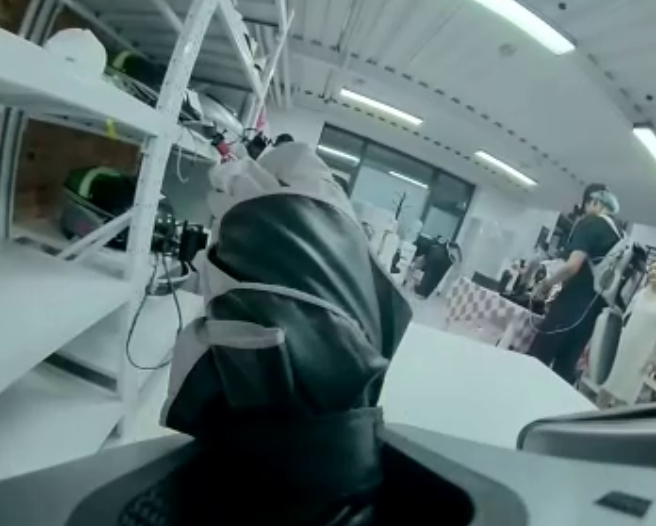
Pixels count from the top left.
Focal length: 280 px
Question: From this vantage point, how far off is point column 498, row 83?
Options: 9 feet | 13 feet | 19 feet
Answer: 9 feet

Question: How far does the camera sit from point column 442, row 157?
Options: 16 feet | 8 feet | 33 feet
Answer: 16 feet

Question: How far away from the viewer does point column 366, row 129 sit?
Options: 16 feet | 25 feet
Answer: 16 feet

